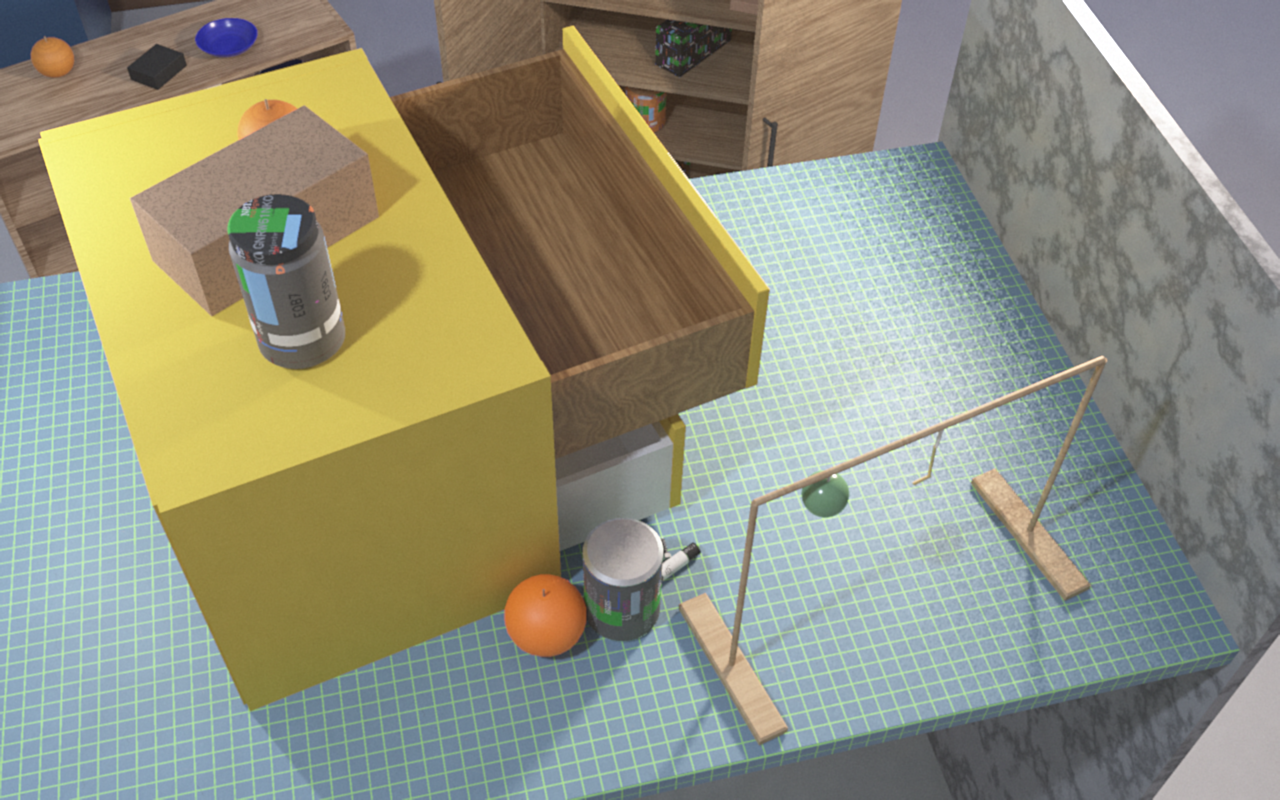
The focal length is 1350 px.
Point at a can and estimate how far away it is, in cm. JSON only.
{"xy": [622, 579], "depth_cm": 122.1}
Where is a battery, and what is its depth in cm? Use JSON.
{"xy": [680, 560], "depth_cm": 134.9}
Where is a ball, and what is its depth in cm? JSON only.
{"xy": [826, 496], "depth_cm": 110.0}
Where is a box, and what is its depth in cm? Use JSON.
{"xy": [244, 174], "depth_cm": 112.9}
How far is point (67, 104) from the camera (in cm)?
217.3
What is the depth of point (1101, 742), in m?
1.635
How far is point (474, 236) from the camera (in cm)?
140.7
